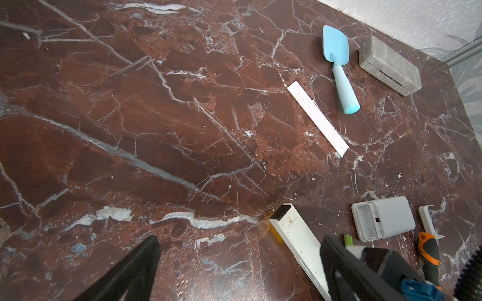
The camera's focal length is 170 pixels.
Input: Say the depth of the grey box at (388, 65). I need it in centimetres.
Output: approx. 37.7 centimetres
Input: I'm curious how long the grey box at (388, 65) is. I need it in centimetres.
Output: approx. 16.9 centimetres
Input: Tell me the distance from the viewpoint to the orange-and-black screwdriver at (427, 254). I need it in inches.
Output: approx. 11.1 inches
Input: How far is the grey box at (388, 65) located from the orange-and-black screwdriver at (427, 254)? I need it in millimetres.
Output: approx. 354 millimetres
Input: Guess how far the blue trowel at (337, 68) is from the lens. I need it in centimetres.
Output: approx. 34.3 centimetres
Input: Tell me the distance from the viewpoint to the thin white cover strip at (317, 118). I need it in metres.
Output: approx. 0.304 metres
